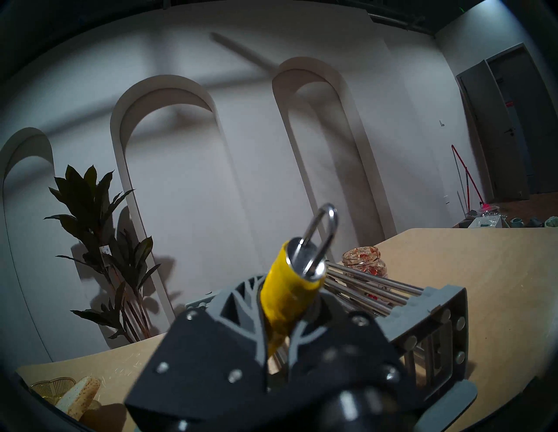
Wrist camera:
What's farther from the viewpoint: the point at <186, 290> or the jam jar seen at <363, 262>? Answer in a sentence.
Answer: Comparing how far the point at <186, 290> and the jam jar seen at <363, 262> are from the camera, the farther is the point at <186, 290>.
What's farther from the viewpoint: the point at <456, 149> or the point at <480, 217>? Answer in a sentence.
Answer: Comparing how far the point at <456, 149> and the point at <480, 217> are from the camera, the farther is the point at <456, 149>.
What's farther from the viewpoint: the point at <342, 340> or the point at <337, 63>? Answer in a sentence.
Answer: Comparing how far the point at <342, 340> and the point at <337, 63> are from the camera, the farther is the point at <337, 63>.
What's farther from the viewpoint: the point at <392, 145> or the point at <240, 189>? Answer in a sentence.
Answer: Comparing how far the point at <392, 145> and the point at <240, 189> are from the camera, the farther is the point at <392, 145>.
Can you estimate how far the point at <480, 217> is from the jam jar seen at <363, 262> (cm)? Answer in a sentence.
Answer: From the jam jar seen at <363, 262> to the point at <480, 217> it is 199 centimeters.
Kindly provide the distance between the point at <186, 290> and the point at <342, 340>. (Unit: cm) Answer in a sentence.
Answer: Between the point at <186, 290> and the point at <342, 340>, the distance is 177 centimeters.
